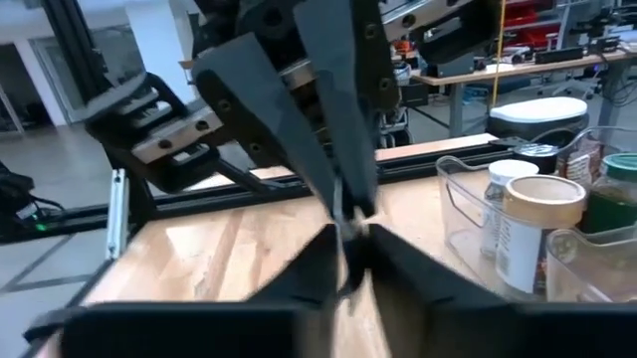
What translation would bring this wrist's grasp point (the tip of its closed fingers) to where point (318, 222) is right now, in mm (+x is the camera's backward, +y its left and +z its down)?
(-397, 14, 48)

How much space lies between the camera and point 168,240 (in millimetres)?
521

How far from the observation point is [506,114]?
1.665 metres

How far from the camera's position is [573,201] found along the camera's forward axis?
25.7 centimetres

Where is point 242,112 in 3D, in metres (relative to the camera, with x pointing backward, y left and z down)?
(-0.125, 0.030, -0.026)

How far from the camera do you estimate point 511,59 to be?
212.2 centimetres

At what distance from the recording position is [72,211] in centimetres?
62.6

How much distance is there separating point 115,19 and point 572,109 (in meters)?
5.061

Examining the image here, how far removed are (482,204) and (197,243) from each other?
1.322ft

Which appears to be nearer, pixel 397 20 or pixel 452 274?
pixel 452 274

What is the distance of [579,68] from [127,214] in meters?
2.536

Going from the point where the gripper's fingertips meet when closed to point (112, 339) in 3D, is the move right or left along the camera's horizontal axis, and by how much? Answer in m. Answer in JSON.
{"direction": "left", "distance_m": 0.034}

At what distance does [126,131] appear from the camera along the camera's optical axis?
14.7cm

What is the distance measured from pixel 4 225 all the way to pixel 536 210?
2.638ft

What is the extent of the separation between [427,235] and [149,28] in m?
5.053

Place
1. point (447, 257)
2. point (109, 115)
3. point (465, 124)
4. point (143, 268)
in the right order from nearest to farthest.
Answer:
point (109, 115) < point (447, 257) < point (143, 268) < point (465, 124)

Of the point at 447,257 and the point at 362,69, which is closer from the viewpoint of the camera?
the point at 362,69

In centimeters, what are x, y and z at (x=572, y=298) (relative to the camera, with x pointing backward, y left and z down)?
(-21.1, -16.8, 7.9)

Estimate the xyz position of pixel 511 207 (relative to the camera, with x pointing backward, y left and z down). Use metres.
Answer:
(-0.279, -0.167, 0.024)

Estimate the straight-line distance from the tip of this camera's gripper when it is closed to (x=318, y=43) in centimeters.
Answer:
7.0

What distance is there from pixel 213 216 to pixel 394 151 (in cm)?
40.6

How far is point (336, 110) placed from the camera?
0.363ft

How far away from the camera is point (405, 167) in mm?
603

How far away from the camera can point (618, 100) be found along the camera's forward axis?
2357 mm

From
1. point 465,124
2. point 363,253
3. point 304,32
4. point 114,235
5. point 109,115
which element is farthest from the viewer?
point 465,124

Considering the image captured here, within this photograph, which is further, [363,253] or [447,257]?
[447,257]

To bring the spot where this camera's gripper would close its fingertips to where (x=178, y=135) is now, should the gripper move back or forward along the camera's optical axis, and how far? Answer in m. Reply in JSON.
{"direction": "forward", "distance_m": 0.044}
